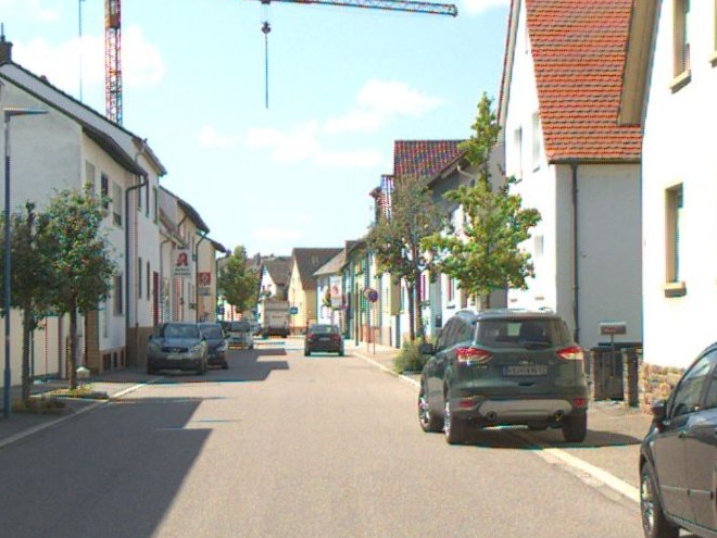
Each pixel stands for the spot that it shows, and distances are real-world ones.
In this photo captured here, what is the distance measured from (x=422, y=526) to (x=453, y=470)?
5.15 meters

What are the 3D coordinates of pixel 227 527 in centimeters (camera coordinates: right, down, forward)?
(-99, 186, 1319)

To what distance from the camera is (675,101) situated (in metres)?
25.9

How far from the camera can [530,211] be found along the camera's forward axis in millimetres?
36907

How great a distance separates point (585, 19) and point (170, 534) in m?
29.4

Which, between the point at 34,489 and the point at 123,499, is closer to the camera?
the point at 123,499

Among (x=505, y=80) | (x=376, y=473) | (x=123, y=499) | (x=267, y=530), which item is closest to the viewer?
(x=267, y=530)

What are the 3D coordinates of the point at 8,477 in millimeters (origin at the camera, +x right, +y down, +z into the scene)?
(-3642, 2065, 18066)

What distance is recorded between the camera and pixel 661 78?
26981 mm

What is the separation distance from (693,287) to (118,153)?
30800mm

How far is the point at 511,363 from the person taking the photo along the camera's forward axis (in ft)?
72.6

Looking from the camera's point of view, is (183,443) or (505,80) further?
(505,80)

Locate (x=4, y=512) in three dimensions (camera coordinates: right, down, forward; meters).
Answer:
(-3.00, 1.96, 14.71)

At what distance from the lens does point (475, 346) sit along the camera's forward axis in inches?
884

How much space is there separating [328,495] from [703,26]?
35.8ft

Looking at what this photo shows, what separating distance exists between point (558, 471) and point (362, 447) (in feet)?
12.5

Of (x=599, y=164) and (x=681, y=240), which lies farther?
(x=599, y=164)

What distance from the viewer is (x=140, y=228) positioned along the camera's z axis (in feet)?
204

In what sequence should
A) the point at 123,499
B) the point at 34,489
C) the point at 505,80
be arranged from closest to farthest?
the point at 123,499, the point at 34,489, the point at 505,80

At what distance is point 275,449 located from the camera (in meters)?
21.3

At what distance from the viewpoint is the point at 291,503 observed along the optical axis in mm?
14863

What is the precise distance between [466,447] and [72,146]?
2840cm

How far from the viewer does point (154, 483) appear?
1704 cm
